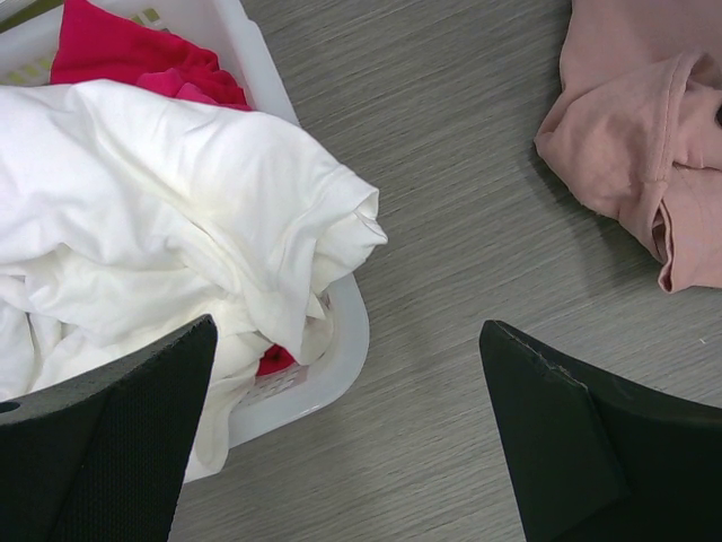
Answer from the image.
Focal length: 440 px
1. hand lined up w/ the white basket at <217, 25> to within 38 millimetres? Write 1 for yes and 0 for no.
0
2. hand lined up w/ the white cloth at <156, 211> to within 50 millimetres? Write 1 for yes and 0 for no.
0
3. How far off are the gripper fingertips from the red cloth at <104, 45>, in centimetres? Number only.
23.5
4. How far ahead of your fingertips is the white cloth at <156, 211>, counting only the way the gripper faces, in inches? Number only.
2.8
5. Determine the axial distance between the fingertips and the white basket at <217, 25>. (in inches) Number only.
7.7
